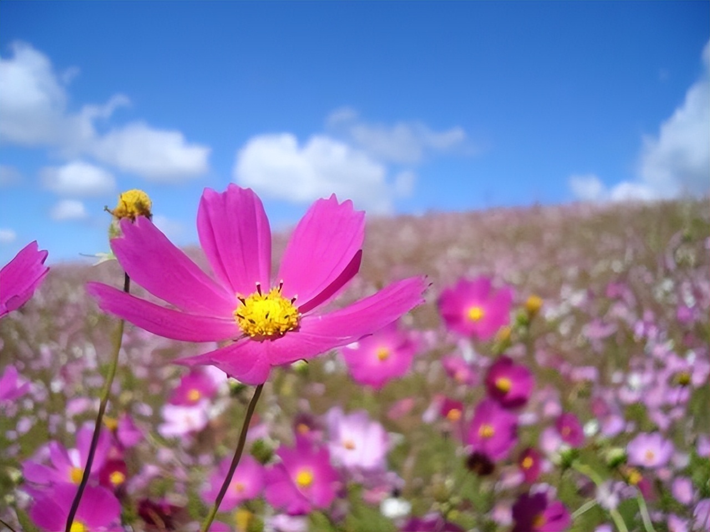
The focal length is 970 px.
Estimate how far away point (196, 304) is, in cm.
22.0
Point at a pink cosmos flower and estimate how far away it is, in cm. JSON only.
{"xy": [251, 286], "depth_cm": 23.1}
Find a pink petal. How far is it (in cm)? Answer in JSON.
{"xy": [162, 316], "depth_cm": 19.4}
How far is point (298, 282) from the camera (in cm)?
22.8
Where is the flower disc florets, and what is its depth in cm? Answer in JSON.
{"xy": [266, 314], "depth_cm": 22.0}
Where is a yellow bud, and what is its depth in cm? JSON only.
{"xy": [133, 205], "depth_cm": 20.5}
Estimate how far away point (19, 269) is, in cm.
18.4
